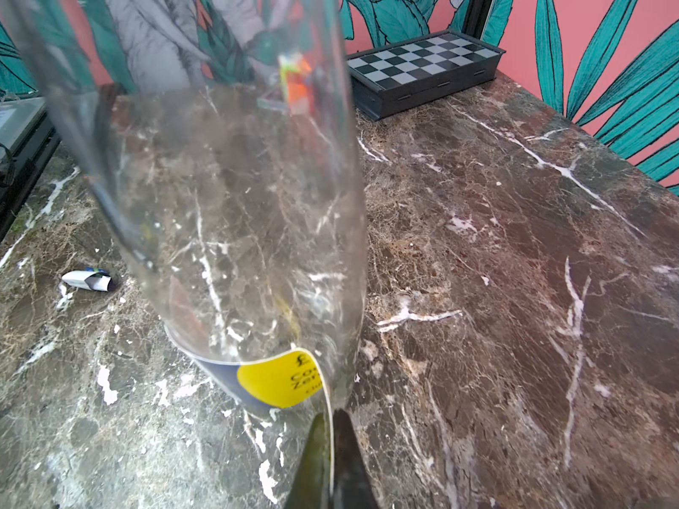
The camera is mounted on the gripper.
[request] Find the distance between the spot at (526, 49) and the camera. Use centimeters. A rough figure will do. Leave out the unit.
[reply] 50
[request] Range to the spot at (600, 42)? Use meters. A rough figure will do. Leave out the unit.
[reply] 0.40
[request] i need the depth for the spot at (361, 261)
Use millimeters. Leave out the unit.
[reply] 260
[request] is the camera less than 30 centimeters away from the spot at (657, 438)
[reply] yes
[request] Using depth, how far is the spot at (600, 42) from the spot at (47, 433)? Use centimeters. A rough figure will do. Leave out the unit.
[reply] 69
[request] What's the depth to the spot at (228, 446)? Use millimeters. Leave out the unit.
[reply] 177
